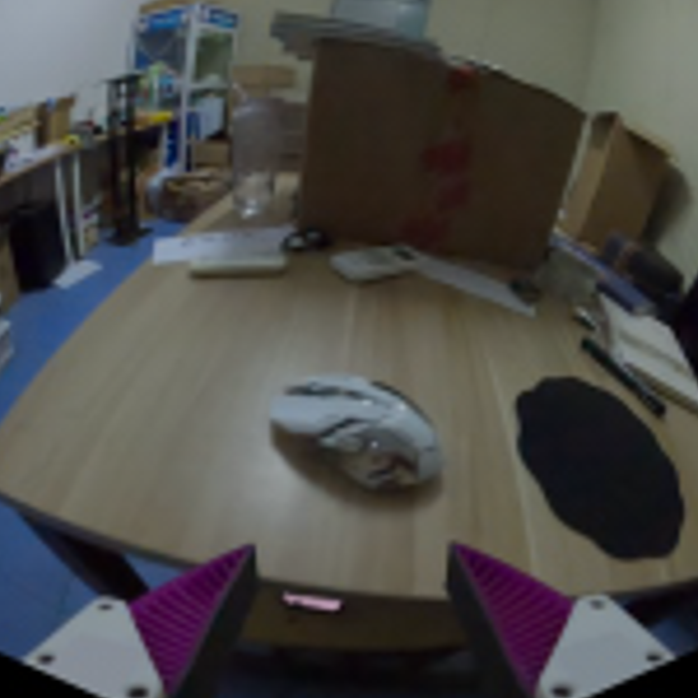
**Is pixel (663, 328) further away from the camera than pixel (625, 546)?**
Yes.

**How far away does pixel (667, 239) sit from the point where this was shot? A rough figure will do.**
Approximately 1.73m.

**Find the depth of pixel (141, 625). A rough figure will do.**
Approximately 0.08m.

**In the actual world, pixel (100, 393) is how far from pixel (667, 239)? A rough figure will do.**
Approximately 2.60m.

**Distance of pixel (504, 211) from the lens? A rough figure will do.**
Approximately 0.58m.

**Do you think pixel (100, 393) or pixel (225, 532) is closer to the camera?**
Pixel (225, 532).

